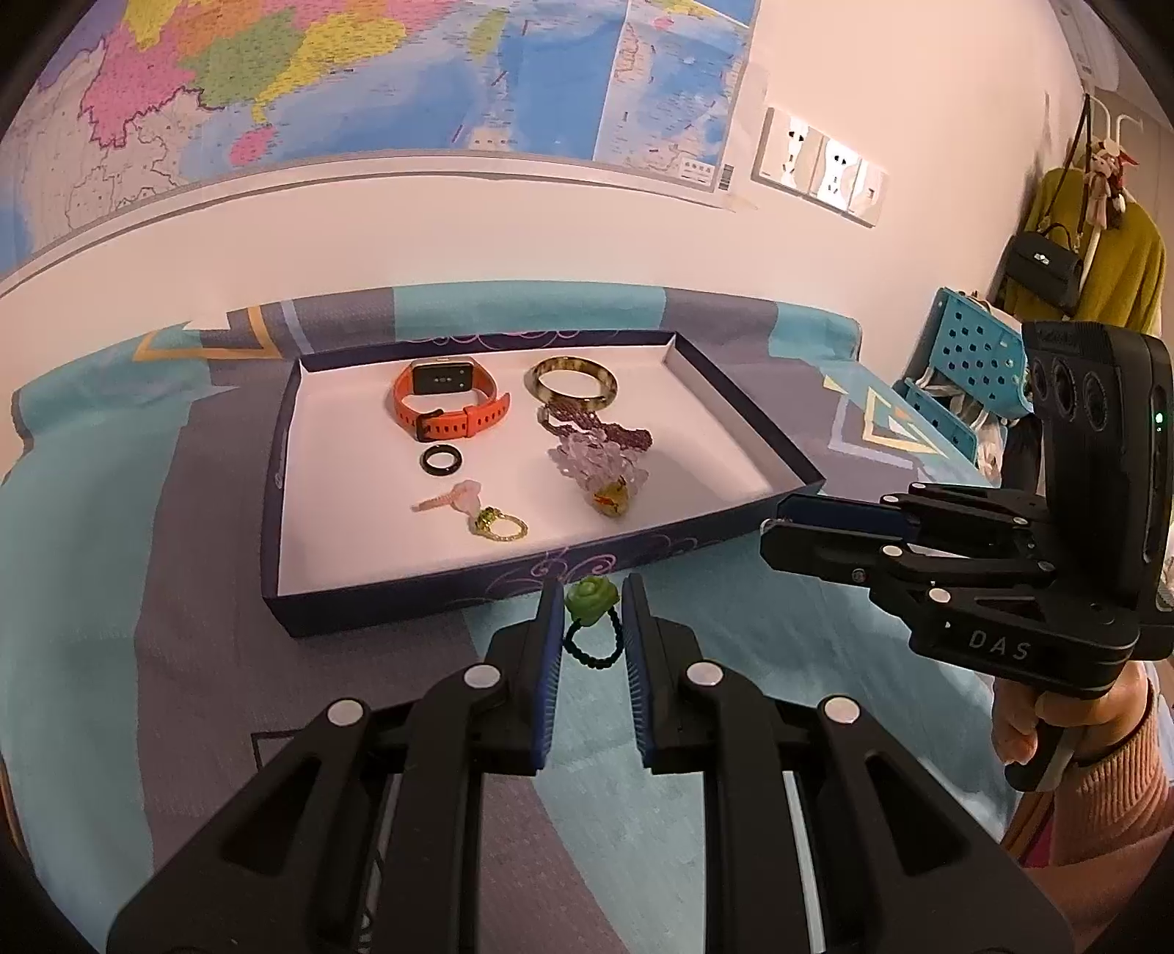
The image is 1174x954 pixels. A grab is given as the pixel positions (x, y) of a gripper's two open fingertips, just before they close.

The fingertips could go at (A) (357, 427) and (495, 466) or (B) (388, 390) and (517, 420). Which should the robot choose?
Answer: B

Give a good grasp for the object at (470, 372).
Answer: [[382, 407], [521, 402]]

